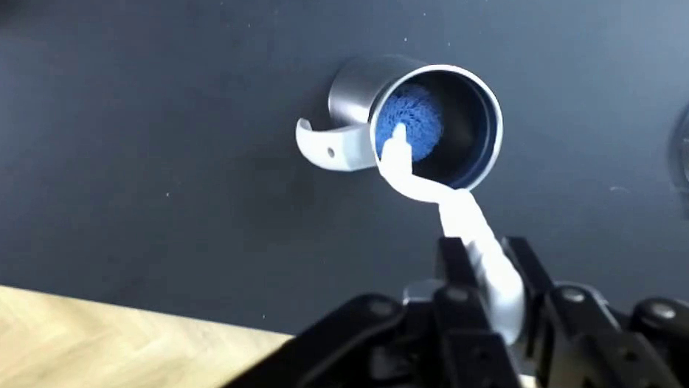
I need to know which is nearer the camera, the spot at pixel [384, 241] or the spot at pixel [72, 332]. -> The nearer one is the spot at pixel [384, 241].
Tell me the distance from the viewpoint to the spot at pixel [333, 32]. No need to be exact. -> 536 millimetres, roughly.
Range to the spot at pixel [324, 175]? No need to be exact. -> The depth is 568 millimetres.
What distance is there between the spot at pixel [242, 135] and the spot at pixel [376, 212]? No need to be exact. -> 160 millimetres or so.
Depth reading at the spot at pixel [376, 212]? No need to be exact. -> Maybe 585 millimetres.
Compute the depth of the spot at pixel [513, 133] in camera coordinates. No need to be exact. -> Maybe 581 millimetres.
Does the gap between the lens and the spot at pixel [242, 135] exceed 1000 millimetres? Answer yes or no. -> no
